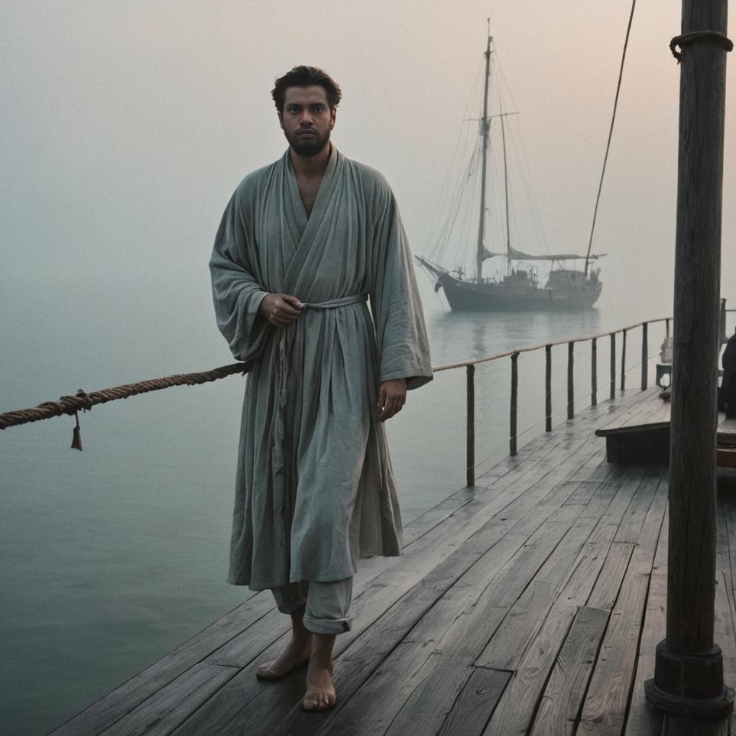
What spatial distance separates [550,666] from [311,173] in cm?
120

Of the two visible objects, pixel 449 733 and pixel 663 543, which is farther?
pixel 663 543

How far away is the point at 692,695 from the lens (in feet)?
5.82

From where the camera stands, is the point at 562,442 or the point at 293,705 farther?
the point at 562,442

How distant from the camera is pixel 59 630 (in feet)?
29.1

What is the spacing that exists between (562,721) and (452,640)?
499 millimetres

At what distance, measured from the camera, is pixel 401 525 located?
206 centimetres

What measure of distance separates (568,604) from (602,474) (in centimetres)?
236

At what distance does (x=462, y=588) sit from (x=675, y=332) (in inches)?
47.7

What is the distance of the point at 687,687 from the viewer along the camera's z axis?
1776 mm

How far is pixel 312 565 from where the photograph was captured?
5.96 feet

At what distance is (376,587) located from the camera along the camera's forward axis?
2.69m

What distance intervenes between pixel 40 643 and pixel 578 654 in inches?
294

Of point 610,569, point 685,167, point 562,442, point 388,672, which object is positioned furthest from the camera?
point 562,442

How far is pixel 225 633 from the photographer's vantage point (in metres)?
2.29

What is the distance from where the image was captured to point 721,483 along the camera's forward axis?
4259 millimetres

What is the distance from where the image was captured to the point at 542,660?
2055 mm

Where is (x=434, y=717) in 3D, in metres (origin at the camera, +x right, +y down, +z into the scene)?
(0.13, 0.67, 1.76)

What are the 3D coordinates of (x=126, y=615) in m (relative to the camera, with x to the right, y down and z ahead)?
(-2.31, 2.37, 8.72)

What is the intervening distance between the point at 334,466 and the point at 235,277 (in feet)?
1.51

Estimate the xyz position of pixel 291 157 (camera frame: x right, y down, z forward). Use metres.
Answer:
(-0.16, -0.45, 1.92)

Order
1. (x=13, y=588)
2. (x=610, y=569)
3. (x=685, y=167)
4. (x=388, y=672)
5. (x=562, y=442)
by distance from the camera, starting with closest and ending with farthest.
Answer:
(x=685, y=167)
(x=388, y=672)
(x=610, y=569)
(x=562, y=442)
(x=13, y=588)

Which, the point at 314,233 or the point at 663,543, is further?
the point at 663,543
